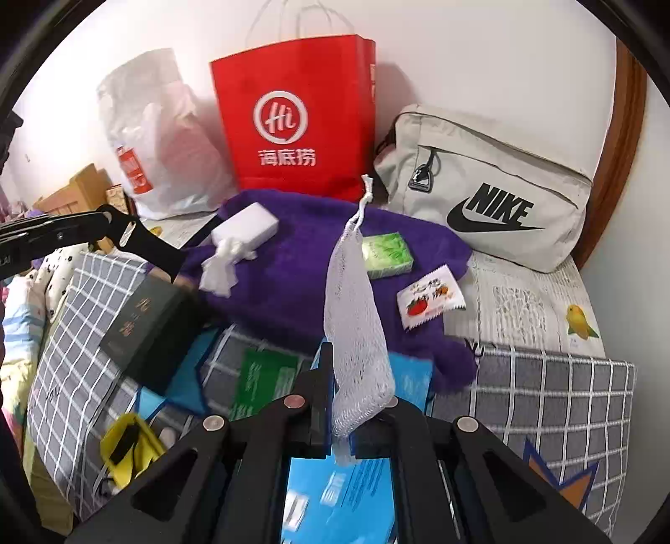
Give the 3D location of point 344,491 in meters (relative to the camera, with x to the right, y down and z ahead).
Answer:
(0.002, 0.123, 0.118)

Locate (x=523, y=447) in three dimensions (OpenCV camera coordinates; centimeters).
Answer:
(17.4, 15.4, 16.2)

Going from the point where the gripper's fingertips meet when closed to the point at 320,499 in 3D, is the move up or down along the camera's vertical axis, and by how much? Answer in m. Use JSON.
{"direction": "down", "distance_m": 0.092}

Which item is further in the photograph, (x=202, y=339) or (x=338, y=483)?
(x=202, y=339)

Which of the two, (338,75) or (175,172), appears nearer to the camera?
(338,75)

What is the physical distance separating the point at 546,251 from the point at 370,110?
332 millimetres

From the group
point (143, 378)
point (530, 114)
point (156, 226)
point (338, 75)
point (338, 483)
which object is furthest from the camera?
point (156, 226)

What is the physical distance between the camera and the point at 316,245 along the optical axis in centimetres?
34.1

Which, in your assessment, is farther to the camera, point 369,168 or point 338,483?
point 369,168

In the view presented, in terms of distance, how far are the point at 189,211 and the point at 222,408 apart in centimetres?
35.7

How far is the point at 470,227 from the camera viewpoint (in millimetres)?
306

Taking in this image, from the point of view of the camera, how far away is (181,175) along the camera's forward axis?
13.59 inches

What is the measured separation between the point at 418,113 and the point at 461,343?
293mm

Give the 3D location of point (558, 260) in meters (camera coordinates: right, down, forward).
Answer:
(0.333, -0.038, 0.288)

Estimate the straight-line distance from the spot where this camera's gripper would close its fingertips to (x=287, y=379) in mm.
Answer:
120

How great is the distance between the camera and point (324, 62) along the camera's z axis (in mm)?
233

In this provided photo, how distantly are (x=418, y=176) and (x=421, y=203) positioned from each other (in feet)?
0.12

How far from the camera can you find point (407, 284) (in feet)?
0.95

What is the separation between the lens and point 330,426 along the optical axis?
0.239 ft

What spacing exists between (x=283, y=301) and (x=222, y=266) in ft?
0.26

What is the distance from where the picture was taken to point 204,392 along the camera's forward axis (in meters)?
0.21

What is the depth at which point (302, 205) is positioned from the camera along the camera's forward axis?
373 mm

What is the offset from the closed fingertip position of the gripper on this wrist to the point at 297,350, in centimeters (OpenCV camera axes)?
(-4.2, 2.6, 11.2)

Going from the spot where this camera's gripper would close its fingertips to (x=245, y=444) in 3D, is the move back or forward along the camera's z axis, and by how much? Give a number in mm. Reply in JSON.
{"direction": "back", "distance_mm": 66}

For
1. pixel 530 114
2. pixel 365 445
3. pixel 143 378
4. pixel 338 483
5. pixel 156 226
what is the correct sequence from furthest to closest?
pixel 156 226
pixel 530 114
pixel 143 378
pixel 338 483
pixel 365 445

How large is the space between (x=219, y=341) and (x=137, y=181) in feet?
1.13

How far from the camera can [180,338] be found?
22.9 centimetres
